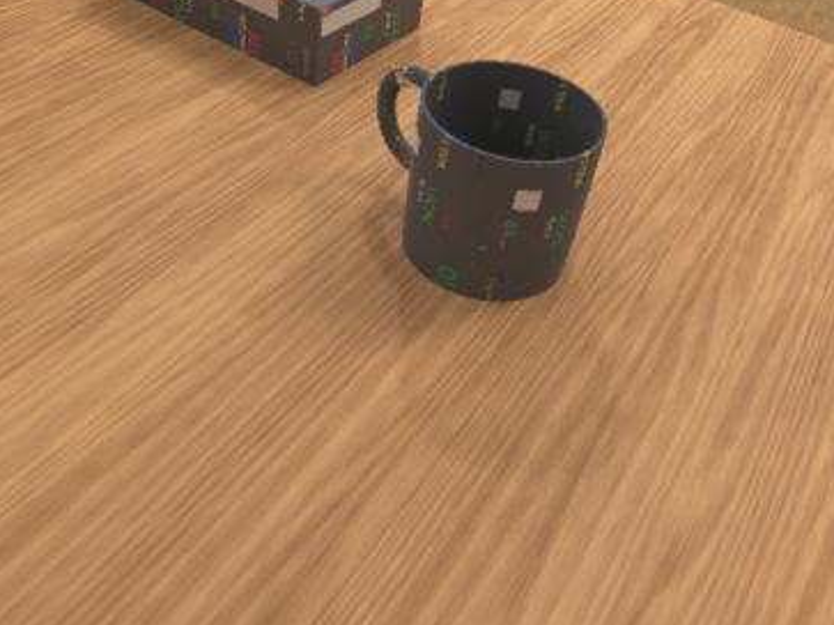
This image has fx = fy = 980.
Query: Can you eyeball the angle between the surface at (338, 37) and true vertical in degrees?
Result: 0
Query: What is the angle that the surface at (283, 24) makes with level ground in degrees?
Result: 90
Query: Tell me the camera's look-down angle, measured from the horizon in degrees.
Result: 43
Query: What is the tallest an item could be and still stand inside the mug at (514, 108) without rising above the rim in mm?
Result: 73
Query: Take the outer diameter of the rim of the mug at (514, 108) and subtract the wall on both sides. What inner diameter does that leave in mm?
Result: 80
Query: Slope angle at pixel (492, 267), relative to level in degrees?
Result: 88
